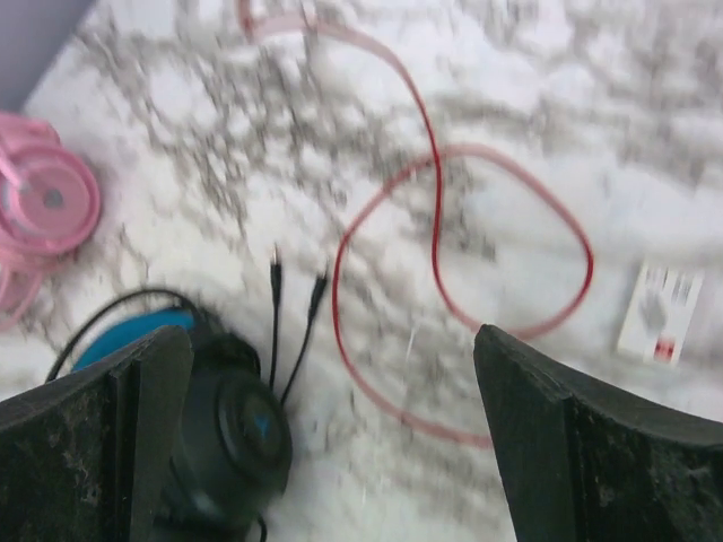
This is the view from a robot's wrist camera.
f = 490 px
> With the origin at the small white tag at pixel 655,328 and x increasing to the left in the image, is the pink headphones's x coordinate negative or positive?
positive
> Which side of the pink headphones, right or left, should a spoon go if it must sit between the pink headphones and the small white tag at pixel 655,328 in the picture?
right
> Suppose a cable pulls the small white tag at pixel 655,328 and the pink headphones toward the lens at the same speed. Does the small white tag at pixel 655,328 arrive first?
yes
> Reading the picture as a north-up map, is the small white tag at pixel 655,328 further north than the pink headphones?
no
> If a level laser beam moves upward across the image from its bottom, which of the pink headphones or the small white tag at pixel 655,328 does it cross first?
the small white tag
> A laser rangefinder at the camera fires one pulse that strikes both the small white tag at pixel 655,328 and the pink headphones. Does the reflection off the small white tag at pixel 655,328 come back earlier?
yes
